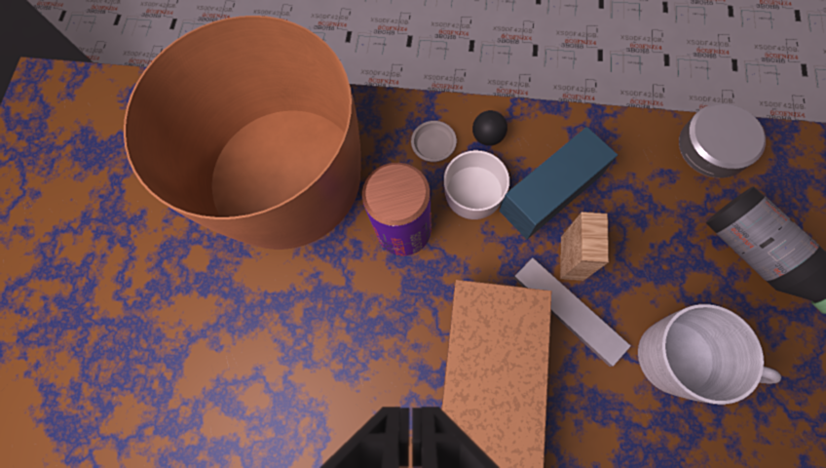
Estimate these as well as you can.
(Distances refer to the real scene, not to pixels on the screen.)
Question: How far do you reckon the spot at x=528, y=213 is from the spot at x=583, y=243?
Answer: 71 mm.

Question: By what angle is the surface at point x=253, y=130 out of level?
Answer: 0°.

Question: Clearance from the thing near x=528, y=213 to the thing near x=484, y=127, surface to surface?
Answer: 62 mm.

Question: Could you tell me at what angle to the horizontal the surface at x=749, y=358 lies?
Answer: 87°.

